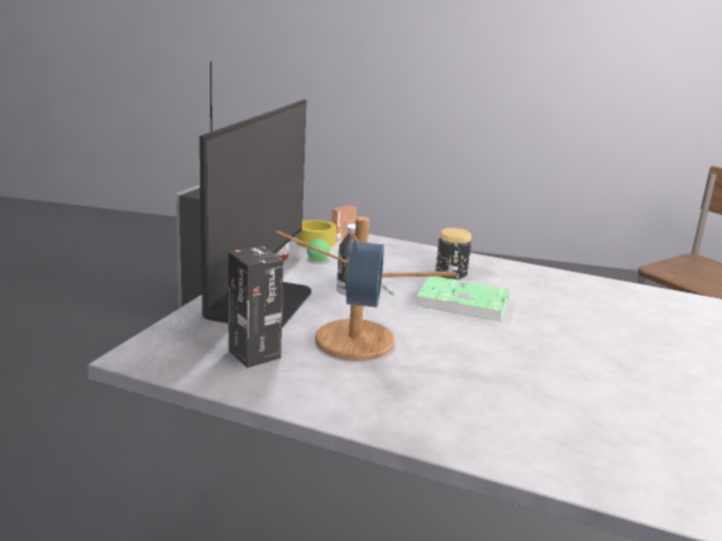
What depth does the camera see the jar near (454,252) at? around 161 cm
dist the monitor near (250,199) to the box near (343,219)? around 56 cm
I'd like to know which is nearer the camera: the box near (343,219) or the monitor near (250,199). the monitor
Depth of pixel (448,245) from the viewer? around 161 cm
Which is more close to camera, pixel (457,231) or pixel (373,322)? pixel (373,322)
